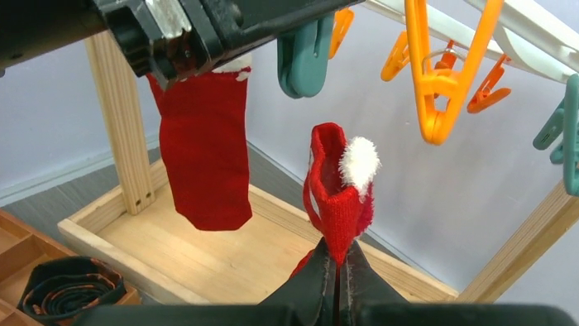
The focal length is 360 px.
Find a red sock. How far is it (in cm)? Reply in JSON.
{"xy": [203, 103], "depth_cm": 25.7}
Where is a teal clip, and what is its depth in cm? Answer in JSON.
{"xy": [303, 45], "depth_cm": 12.4}
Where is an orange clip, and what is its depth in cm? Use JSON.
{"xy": [485, 98], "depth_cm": 38.7}
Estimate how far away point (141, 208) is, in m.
0.601
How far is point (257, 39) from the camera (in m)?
0.102
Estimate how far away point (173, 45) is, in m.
0.088
